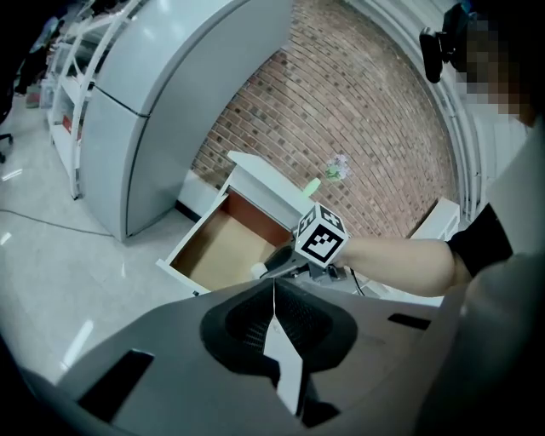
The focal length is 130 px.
**Question:** How much distance separates the camera from the rough brick wall located at (x=358, y=111)? [cm]
**Answer:** 70.5cm

**Question:** How much distance separates the camera from the spot at pixel (x=157, y=254)? [cm]
**Answer:** 63.5cm

**Question:** How much distance separates the camera from the spot at pixel (x=290, y=174)? [cm]
**Answer:** 93.2cm

**Question:** How much distance separates the camera from the spot at pixel (x=233, y=275)? [cm]
**Answer:** 41.0cm

**Question:** How much distance separates the camera from the spot at pixel (x=232, y=127)? [cm]
**Answer:** 78.0cm

**Question:** How much distance separates the camera from the spot at pixel (x=251, y=186)? [cm]
**Answer:** 38.0cm

**Question:** In the actual world, the spot at pixel (x=251, y=186) is how far from the rough brick wall located at (x=358, y=111)? [cm]
**Answer:** 103.7cm

